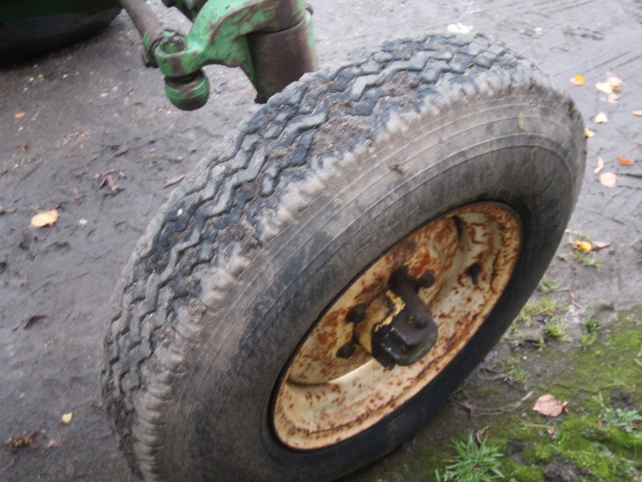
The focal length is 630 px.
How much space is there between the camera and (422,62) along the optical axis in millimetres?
1568

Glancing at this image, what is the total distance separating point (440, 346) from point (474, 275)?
305 millimetres

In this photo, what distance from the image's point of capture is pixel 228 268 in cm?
140

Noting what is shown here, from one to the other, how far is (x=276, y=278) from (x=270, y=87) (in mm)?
927

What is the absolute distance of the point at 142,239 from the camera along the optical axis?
5.38 feet

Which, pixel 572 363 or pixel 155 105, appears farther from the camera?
pixel 155 105

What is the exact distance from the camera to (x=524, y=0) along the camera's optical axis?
15.3 ft

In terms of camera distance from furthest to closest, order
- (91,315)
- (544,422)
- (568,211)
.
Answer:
(91,315) → (544,422) → (568,211)

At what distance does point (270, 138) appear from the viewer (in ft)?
4.93

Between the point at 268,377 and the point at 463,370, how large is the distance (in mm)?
989

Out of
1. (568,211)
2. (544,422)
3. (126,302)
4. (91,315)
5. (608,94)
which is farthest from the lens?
(608,94)

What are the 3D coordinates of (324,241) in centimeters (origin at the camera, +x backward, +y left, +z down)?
(-141, -1, 0)

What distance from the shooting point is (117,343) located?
63.9 inches

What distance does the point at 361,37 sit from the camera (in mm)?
4462

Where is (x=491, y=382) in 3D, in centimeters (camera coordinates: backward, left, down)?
(-247, -68, 56)

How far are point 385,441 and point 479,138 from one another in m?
1.14

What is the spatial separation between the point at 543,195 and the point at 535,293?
1099 mm

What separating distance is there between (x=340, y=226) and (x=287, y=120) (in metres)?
0.30

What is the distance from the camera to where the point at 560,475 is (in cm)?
211

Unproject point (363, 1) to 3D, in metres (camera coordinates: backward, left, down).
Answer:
(-4.81, -0.32, -1.80)

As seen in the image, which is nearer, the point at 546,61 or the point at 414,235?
the point at 414,235

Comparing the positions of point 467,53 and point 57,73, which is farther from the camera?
point 57,73

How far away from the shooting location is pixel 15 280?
10.6 feet
